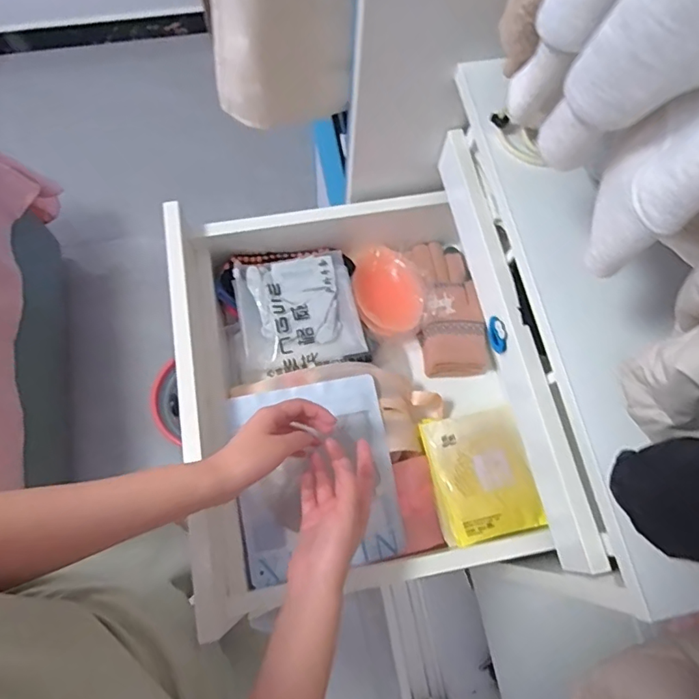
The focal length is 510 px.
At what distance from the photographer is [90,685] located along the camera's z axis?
0.327m

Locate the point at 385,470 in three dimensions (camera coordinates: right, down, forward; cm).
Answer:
(4.2, 14.2, 59.6)

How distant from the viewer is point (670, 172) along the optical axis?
231 millimetres

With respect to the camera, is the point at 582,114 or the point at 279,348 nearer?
the point at 582,114

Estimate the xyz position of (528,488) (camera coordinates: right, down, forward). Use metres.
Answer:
(0.208, 0.161, 0.592)

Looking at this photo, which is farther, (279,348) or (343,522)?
(279,348)

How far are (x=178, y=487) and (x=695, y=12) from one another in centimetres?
42.2

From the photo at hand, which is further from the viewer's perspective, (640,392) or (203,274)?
(203,274)

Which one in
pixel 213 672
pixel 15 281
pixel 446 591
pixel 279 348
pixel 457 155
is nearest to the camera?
pixel 213 672

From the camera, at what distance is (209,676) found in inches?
18.24

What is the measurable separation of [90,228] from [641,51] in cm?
179.2

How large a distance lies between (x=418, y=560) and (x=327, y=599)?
15.4 centimetres

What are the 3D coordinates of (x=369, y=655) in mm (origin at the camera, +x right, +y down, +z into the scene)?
(49, 748, 1250)

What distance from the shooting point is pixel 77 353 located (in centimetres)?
155.5

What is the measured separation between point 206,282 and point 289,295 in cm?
10.7

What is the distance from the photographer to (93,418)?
4.963 ft

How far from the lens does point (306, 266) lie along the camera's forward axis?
696mm

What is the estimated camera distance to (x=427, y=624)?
119.8 centimetres

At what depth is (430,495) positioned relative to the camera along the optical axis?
2.047 ft

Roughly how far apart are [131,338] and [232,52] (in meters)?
1.261

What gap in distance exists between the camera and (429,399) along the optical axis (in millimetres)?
658

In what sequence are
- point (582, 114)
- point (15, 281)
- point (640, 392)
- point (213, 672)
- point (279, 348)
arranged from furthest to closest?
point (15, 281)
point (279, 348)
point (213, 672)
point (640, 392)
point (582, 114)

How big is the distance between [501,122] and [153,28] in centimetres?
184.5
